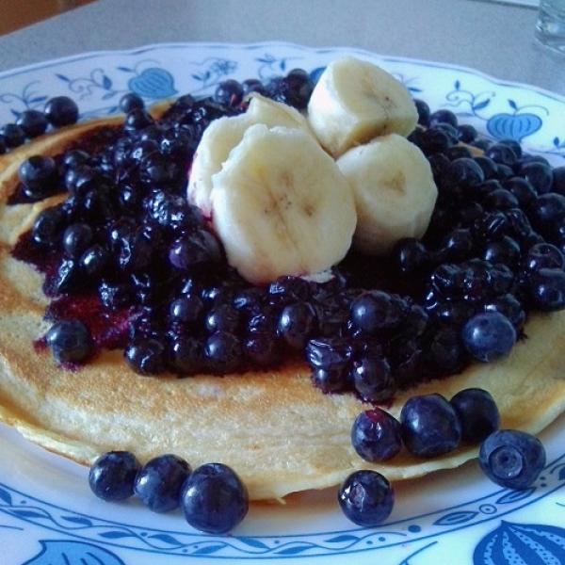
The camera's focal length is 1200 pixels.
1. Tell me the distance from the viewpoint to the banana slice at <282, 205>. Tell me briefly.
Roughly 259 millimetres from the viewpoint.
2. how far is the blueberry at <214, 499> from the banana slice at <282, 205> in real life
Answer in a sentence.
They're about 70 millimetres apart.
3. In the real world, how wide is the blueberry at <214, 499>? Answer in a sentence.
It measures about 13 millimetres.
4. The banana slice at <282, 205> width? Tell me briefly.
About 30 millimetres.
